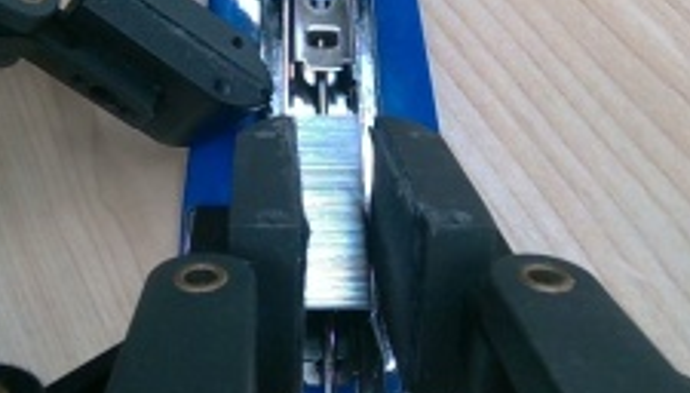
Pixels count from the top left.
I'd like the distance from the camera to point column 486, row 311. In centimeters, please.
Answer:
7.1 centimeters
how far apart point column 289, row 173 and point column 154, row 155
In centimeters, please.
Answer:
8.0 centimeters
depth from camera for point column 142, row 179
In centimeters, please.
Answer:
14.9 centimeters
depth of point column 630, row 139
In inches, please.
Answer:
6.5 inches
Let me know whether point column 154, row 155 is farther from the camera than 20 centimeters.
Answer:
no
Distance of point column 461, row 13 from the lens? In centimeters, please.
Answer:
17.2 centimeters
